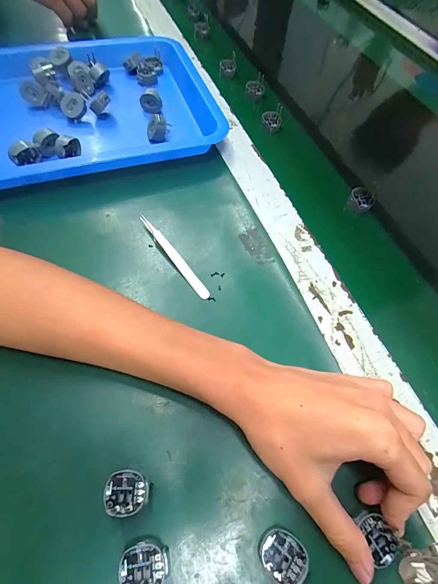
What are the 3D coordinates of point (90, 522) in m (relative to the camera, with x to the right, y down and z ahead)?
(-0.082, 0.147, 0.201)

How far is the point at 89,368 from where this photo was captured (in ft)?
0.822

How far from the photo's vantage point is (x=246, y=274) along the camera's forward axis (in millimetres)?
299

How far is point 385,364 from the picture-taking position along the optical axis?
264mm

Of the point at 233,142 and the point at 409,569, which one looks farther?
the point at 233,142

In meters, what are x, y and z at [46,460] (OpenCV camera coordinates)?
(-0.119, 0.116, 0.217)

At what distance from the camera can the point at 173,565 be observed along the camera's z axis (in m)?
0.192

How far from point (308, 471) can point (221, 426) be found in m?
0.067

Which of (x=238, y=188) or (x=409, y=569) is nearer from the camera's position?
(x=409, y=569)

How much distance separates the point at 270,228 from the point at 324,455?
21.6cm

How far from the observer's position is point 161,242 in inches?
12.12

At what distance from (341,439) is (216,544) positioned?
0.343 feet

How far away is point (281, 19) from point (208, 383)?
1.222 metres

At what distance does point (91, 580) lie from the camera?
0.187 m

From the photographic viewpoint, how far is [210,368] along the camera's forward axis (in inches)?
8.24

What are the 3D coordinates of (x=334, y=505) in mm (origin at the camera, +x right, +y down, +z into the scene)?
(69, 128, 188)

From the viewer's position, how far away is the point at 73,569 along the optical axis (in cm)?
18.9

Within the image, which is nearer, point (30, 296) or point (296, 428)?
point (296, 428)

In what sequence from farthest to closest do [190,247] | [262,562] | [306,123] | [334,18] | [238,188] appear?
[334,18] > [306,123] > [238,188] > [190,247] > [262,562]

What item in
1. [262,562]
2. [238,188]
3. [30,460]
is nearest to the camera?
[262,562]

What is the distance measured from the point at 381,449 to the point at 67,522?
198 millimetres

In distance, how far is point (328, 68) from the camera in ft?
3.678

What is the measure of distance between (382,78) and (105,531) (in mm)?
1310
